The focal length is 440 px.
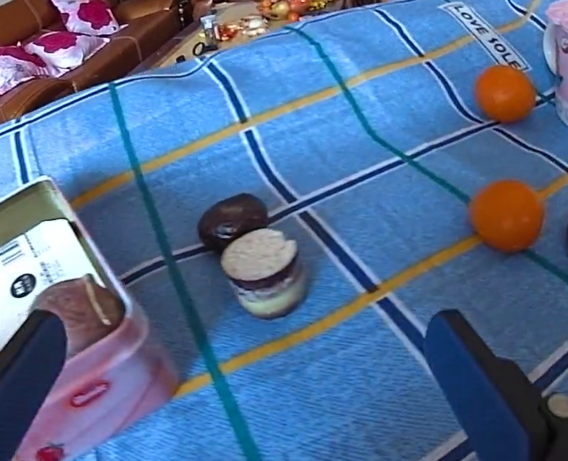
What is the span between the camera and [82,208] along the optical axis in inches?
10.40

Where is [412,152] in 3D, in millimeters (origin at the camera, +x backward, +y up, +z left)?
(-272, 49, -84)

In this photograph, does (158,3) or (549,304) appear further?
(158,3)

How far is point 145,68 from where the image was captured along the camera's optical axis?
5.093 feet

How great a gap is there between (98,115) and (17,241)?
0.343 feet

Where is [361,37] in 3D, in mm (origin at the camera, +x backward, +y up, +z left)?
(-321, 152, -64)

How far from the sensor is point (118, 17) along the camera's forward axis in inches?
108.92

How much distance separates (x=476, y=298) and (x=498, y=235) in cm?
3.4

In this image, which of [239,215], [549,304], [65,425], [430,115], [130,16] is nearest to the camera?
[65,425]

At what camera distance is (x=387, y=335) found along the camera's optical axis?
176 mm

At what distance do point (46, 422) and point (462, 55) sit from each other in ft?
1.208

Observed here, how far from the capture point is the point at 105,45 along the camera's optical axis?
224.9cm

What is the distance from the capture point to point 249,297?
0.184 meters

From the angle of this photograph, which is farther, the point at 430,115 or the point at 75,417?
the point at 430,115

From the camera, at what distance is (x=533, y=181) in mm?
230

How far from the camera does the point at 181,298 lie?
0.208 m

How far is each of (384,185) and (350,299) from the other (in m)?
0.085
